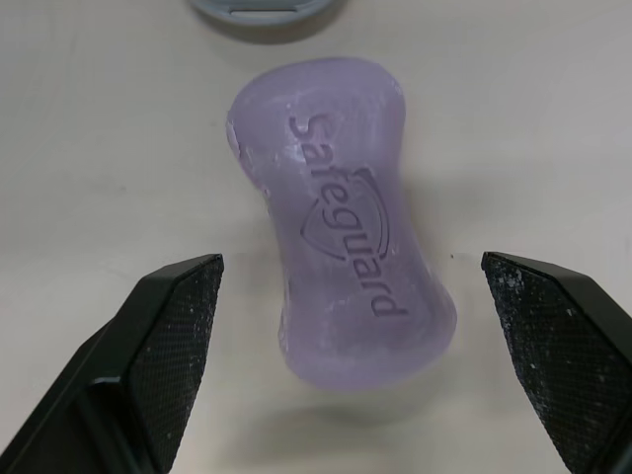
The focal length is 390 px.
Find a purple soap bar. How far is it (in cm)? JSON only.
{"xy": [314, 127], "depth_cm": 9.0}
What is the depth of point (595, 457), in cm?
6.3
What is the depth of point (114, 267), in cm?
10.6
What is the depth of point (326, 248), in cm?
9.0
